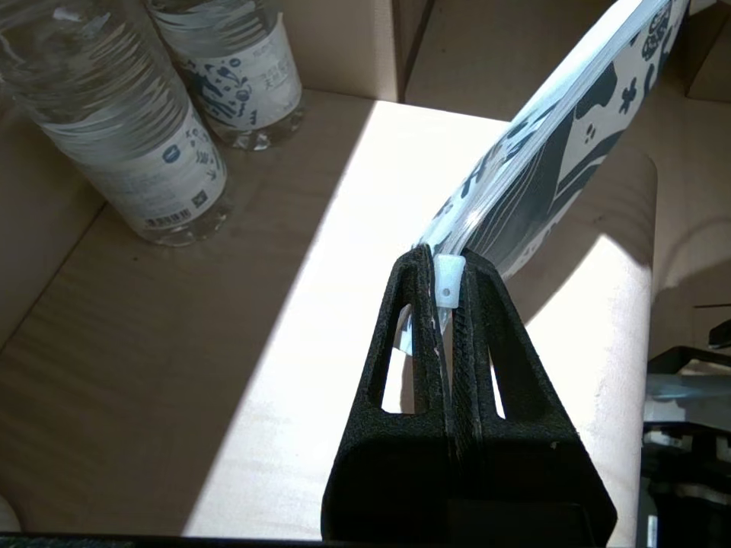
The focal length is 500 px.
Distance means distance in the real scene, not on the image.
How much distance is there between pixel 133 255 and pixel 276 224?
0.298 ft

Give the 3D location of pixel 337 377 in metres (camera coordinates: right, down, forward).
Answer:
(-0.015, 0.055, 0.266)

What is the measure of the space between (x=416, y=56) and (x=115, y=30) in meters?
1.38

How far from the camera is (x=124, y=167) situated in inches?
10.00

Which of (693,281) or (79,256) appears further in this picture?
(693,281)

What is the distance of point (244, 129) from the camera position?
332 mm

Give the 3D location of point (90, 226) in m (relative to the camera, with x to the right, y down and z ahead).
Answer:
(-0.178, -0.031, 0.332)

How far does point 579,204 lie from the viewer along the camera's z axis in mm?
302

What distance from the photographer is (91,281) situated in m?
0.31

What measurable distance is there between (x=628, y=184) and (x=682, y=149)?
1.16m

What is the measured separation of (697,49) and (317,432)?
1.48 metres

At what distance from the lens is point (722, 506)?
66.6 centimetres

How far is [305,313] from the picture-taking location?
0.29 meters

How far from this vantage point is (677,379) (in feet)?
2.42

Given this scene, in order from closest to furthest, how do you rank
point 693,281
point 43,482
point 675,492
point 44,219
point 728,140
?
point 43,482 → point 44,219 → point 675,492 → point 693,281 → point 728,140

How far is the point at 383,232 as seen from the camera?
0.31 m

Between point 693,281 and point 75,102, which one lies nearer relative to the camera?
point 75,102
